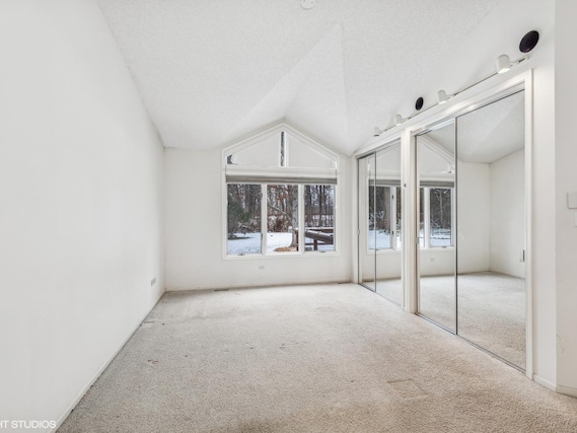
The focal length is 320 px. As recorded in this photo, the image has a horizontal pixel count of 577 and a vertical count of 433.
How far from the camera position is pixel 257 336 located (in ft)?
11.3

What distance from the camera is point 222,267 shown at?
5.63 m

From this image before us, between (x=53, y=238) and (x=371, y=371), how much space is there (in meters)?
2.49

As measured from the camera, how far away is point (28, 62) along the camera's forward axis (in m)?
1.76

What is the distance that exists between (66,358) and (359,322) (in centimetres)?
288

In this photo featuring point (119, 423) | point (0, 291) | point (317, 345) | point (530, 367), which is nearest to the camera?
point (0, 291)

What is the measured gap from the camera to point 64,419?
207cm

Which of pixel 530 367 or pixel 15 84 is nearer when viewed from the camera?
pixel 15 84

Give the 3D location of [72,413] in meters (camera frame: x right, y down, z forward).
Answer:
(-1.43, 1.31, 2.15)

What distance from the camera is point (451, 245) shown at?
11.5 feet

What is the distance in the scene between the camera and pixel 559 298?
7.47 feet

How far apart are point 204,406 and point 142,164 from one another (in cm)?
292

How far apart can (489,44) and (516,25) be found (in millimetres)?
278

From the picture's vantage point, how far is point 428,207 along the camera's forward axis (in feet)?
13.2

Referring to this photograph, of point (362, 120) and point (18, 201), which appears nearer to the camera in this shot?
point (18, 201)

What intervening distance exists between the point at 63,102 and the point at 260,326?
112 inches

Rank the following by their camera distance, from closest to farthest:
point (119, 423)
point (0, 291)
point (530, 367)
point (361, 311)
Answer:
point (0, 291) < point (119, 423) < point (530, 367) < point (361, 311)

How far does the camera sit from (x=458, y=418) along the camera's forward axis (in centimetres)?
199

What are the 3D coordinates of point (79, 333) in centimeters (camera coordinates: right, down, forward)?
(-147, 82, 229)

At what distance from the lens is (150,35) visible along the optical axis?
296 cm

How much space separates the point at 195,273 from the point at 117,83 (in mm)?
3335

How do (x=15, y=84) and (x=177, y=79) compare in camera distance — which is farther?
(x=177, y=79)

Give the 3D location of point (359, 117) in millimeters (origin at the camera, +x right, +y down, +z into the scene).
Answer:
(1052, -1464, 4644)
